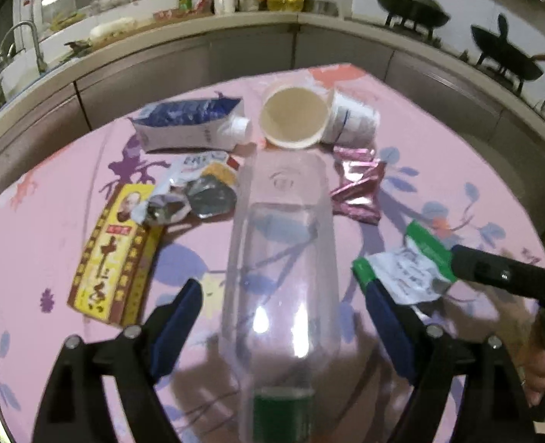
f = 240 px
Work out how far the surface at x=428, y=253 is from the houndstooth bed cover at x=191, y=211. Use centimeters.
Not found.
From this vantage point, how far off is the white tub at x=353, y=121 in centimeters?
22
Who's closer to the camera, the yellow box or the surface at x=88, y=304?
surface at x=88, y=304
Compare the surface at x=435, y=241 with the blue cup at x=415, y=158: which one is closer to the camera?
No blue cup in this image.
